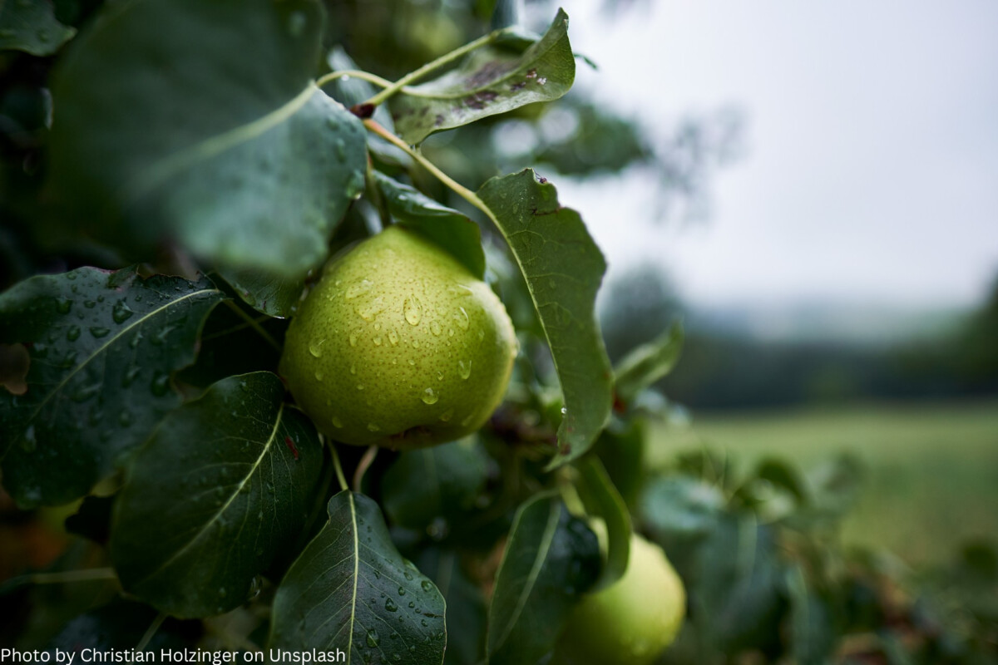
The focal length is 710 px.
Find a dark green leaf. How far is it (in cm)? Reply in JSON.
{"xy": [560, 298], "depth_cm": 18.5}
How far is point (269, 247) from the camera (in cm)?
13.3
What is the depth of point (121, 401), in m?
0.167
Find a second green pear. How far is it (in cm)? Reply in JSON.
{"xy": [398, 345], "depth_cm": 18.3}
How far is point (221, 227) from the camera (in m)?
0.127
